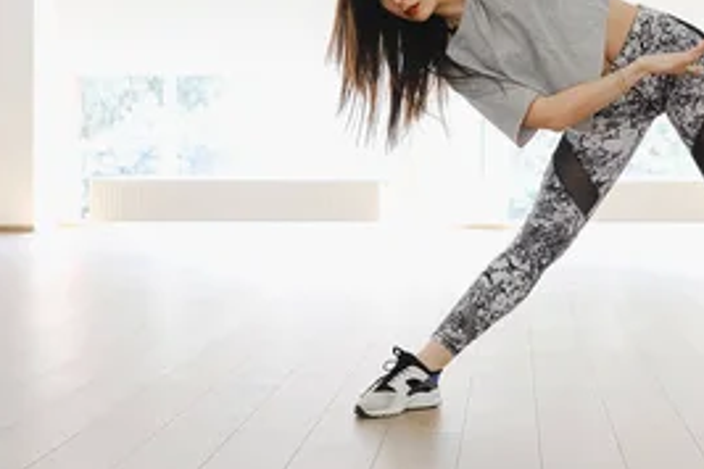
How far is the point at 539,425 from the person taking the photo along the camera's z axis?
3.04 metres

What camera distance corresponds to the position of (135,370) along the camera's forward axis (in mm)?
3969

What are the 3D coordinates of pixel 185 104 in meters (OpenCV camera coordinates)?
(-1.26, -1.00, 11.57)

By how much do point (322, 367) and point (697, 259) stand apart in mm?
4003

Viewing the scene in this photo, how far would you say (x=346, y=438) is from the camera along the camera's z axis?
2945 millimetres

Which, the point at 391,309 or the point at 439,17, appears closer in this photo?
the point at 439,17

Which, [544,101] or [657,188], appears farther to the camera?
[657,188]

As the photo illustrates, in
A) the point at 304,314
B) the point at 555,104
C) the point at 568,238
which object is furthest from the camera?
the point at 304,314

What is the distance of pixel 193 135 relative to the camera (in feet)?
38.1

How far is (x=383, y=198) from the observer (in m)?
11.1

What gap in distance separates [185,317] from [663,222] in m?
6.28

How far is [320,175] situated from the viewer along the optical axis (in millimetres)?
11498

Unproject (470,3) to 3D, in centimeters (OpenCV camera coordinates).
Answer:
(23, -44, 283)

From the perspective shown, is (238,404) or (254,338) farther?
(254,338)

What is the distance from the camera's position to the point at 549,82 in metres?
2.84

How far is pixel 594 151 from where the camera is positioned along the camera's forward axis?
3.12 metres

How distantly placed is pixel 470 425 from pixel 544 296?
277 cm

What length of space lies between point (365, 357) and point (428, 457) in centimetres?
147

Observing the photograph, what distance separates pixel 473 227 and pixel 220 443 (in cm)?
795

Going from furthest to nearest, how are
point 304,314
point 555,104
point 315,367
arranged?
1. point 304,314
2. point 315,367
3. point 555,104

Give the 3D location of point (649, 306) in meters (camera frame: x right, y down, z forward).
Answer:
(1.07, 0.26, 5.34)

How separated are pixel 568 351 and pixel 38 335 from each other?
1661mm

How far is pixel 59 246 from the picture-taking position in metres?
9.08
